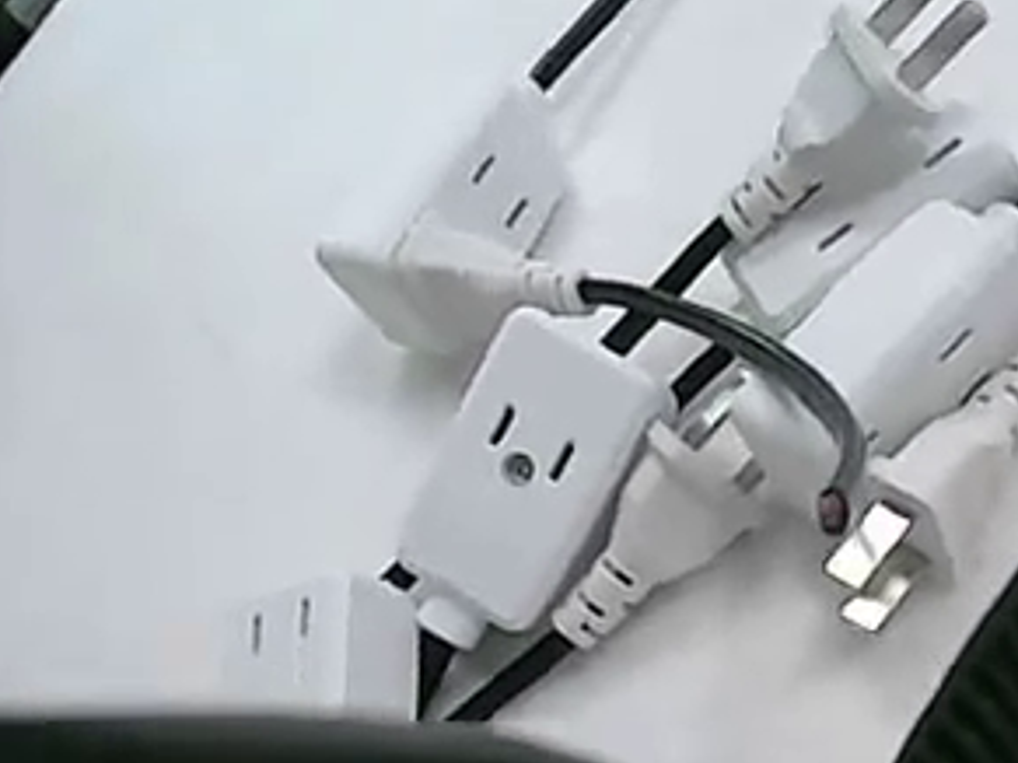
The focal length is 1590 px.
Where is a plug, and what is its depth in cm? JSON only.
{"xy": [418, 267], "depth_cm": 25.5}
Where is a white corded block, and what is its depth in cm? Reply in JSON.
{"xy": [557, 414], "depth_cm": 24.2}
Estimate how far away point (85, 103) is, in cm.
32.7
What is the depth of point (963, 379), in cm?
22.6
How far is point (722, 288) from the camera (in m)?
0.247
